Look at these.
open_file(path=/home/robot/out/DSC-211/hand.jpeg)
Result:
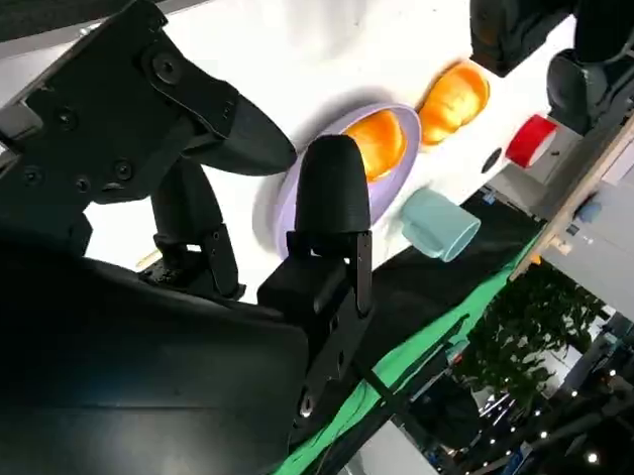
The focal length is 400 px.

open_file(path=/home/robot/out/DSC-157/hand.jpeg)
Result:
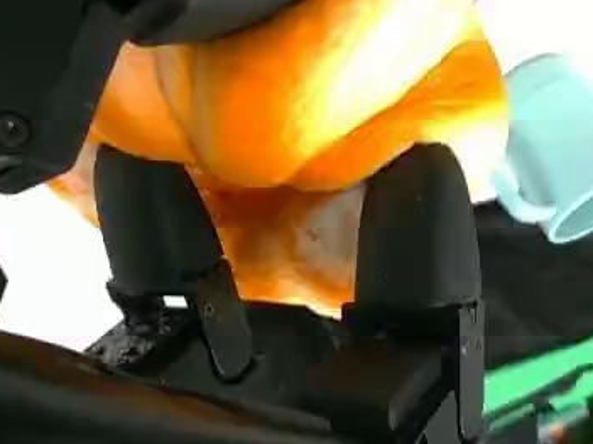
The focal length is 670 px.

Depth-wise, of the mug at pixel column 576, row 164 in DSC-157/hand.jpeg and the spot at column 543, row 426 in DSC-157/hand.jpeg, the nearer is the mug at pixel column 576, row 164 in DSC-157/hand.jpeg.
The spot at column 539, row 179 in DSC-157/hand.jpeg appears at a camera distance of three hundred seventy-six millimetres.
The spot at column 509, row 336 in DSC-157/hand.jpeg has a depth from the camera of eight hundred five millimetres.
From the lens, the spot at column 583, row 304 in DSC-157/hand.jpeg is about eight hundred forty-seven millimetres away.
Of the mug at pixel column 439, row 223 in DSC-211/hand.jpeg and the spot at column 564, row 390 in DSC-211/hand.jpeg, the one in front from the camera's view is the mug at pixel column 439, row 223 in DSC-211/hand.jpeg.
